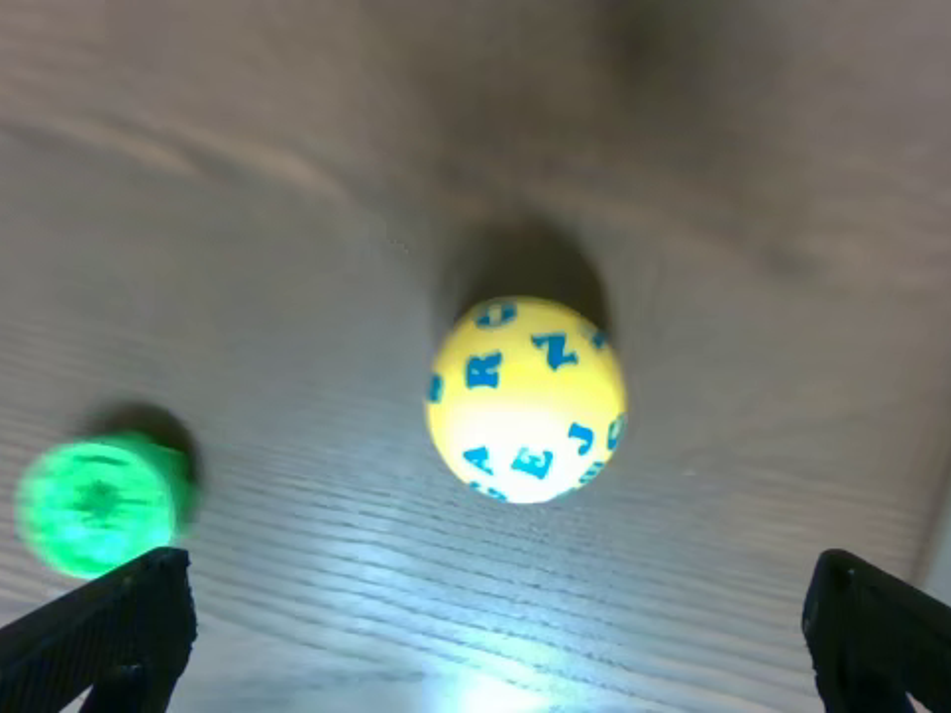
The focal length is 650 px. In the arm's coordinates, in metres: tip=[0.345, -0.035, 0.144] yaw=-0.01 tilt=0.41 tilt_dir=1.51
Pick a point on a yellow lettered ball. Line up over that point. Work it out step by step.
Yellow lettered ball: at (528, 389)
Where the gripper would land: (480, 458)
Offset right in the image ≈ 0.013 m
Offset up in the image ≈ 0.021 m
Image right, in the arm's axes = (cos(yaw), sin(yaw)) = (cos(-0.01), sin(-0.01)) = (1.000, -0.010)
Image up, in the arm's axes = (-sin(yaw), cos(yaw)) = (0.010, 1.000)
Move = offset right * image right + offset up * image up = 0.013 * (1.000, -0.010) + 0.021 * (0.010, 1.000) = (0.013, 0.021) m
Goal = tip + move = (0.345, -0.035) + (0.013, 0.021) = (0.358, -0.014) m
Distance to move = sqrt(0.013^2 + 0.021^2) = 0.025 m
Lined up already (within 0.02 m)? 0.025 >= 0.02, so no
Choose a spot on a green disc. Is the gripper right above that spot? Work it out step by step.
Green disc: at (104, 488)
Where the gripper would land: (480, 458)
Offset right in the image ≈ -0.134 m
Offset up in the image ≈ -0.019 m
Image right, in the arm's axes = (cos(yaw), sin(yaw)) = (cos(-0.01), sin(-0.01)) = (1.000, -0.010)
Image up, in the arm's axes = (-sin(yaw), cos(yaw)) = (0.010, 1.000)
Move = offset right * image right + offset up * image up = -0.134 * (1.000, -0.010) + (-0.019) * (0.010, 1.000) = (-0.134, -0.018) m
Goal = tip + move = (0.345, -0.035) + (-0.134, -0.018) = (0.211, -0.053) m
Distance to move = sqrt((-0.134)^2 + (-0.018)^2) = 0.135 m
Lined up (within 0.02 m)? 0.135 >= 0.02, so no
